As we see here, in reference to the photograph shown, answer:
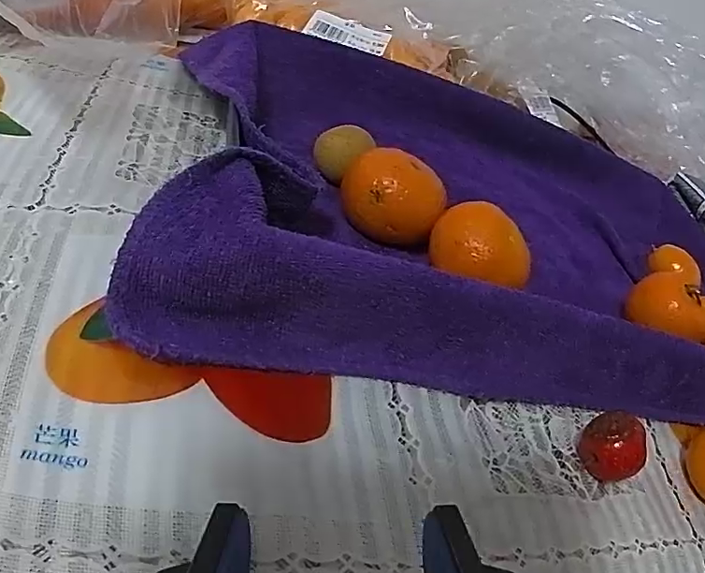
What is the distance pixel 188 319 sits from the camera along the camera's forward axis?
5.76 inches

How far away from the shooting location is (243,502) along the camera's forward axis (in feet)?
0.42

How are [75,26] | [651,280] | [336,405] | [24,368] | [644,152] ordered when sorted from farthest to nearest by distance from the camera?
[644,152]
[75,26]
[651,280]
[336,405]
[24,368]

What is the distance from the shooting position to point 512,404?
0.628ft

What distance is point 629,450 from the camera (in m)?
0.17

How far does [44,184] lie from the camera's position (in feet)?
0.61

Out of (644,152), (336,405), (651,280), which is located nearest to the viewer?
(336,405)

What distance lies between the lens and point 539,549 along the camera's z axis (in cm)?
14.8

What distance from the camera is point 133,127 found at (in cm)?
23.6

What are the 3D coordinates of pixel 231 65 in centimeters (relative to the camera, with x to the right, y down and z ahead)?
(-5.1, -9.8, 23.4)

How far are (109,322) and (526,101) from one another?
357mm

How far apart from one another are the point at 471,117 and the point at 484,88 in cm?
7.4

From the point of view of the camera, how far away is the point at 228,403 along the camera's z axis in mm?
147

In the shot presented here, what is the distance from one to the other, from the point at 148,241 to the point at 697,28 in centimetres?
61.4

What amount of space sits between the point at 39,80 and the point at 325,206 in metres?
0.16

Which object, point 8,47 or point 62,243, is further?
point 8,47

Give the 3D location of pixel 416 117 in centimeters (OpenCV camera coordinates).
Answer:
(3.8, -10.2, 33.3)

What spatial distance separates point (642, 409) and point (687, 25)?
0.50 metres

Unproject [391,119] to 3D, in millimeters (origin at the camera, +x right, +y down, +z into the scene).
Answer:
(23, -98, 325)

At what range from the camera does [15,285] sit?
14.9 centimetres

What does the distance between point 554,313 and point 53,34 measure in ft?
0.96

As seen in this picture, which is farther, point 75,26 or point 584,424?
point 75,26
